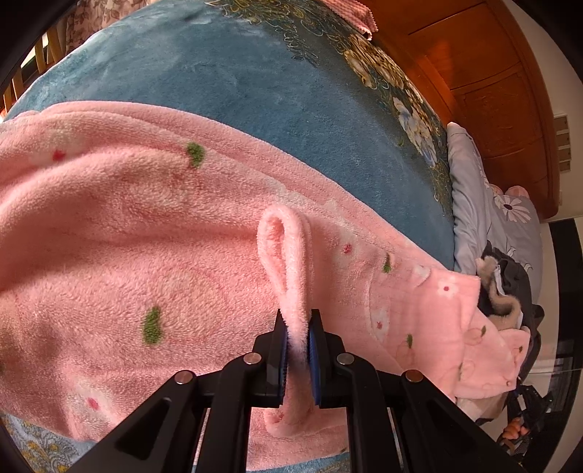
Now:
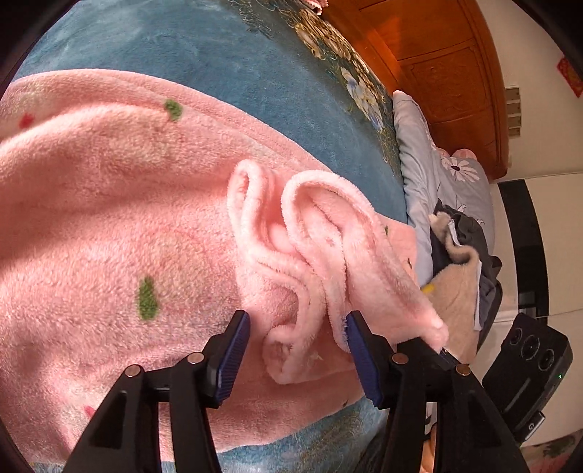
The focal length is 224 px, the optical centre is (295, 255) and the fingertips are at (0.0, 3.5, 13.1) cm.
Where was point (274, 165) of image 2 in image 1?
[303, 210]
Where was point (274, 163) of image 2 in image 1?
[302, 208]
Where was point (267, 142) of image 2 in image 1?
[302, 182]
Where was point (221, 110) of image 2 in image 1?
[253, 148]
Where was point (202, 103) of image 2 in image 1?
[234, 141]
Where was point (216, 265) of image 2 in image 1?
[232, 299]
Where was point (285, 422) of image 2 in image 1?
[271, 456]
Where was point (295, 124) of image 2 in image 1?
[338, 161]
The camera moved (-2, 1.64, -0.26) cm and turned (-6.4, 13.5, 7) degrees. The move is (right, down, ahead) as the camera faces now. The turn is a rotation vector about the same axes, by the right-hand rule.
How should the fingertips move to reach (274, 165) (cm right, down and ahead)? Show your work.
Match in image 1: (303, 210)
Lens distortion: small
Without the rotation = (303, 210) rotated by (6.4, -13.5, -7) degrees = (242, 184)
Shift in x = 242 − 274 = -32 px
Pixels from centre = 242 − 295 = -53 px
Depth = (focal length × move right − pixels from centre × move ahead) / shift = (224 × (-2) − (-53) × (-0.26)) / (-32) = (-448 − 13.78) / (-32) = -461.78 / (-32) = 14.4 cm
Right of the camera ≈ -1.4 cm
Down from the camera ≈ -6.2 cm
Offset = (right, down, depth) − fingertips = (-1.4, -6.2, 14.4) − (0.0, 3.5, 13.1) = (-1.4, -9.7, 1.3) cm
Would closing now pinch that exact spot? no
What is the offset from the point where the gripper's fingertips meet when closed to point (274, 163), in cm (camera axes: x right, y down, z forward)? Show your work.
Match in image 1: (302, 208)
Lens distortion: small
Without the rotation = (302, 208) rotated by (6.4, -13.5, -7) degrees = (240, 182)
Shift in x = 240 − 274 = -34 px
Pixels from centre = 240 − 295 = -55 px
Depth = (focal length × move right − pixels from centre × move ahead) / shift = (224 × (-2) − (-55) × (-0.26)) / (-34) = (-448 − 14.3) / (-34) = -462.3 / (-34) = 13.6 cm
Right of the camera ≈ -1.4 cm
Down from the camera ≈ -6.0 cm
Offset = (right, down, depth) − fingertips = (-1.4, -6.0, 13.6) − (0.0, 3.5, 13.1) = (-1.4, -9.5, 0.5) cm
Would closing now pinch that exact spot? no
